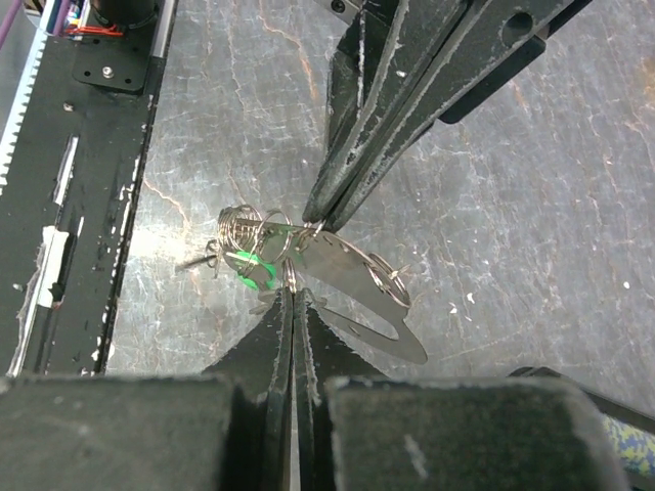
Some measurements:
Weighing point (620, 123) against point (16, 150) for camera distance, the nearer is point (16, 150).
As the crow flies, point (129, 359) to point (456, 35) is 365mm.
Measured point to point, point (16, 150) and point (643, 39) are 812mm apart.
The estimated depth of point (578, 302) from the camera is 510mm.
